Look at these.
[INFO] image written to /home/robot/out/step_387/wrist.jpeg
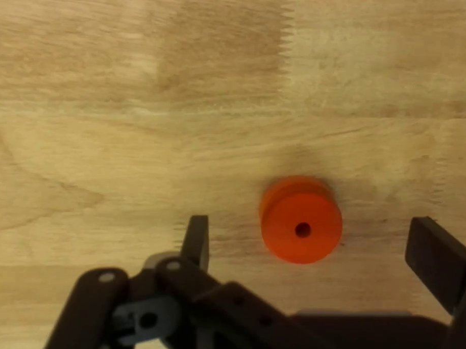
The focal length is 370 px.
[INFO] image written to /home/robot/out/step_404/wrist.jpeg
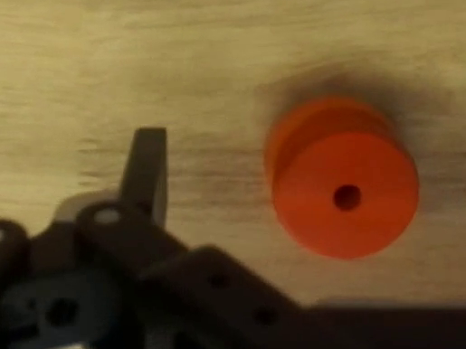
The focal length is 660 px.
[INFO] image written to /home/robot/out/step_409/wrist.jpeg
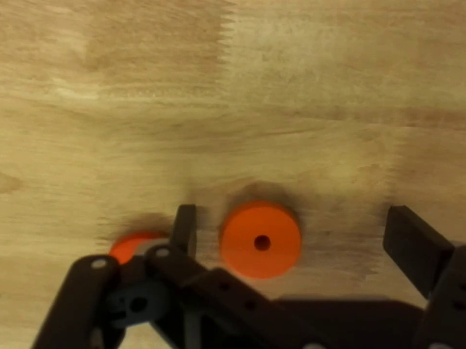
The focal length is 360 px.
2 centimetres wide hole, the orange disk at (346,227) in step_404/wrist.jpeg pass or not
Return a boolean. False
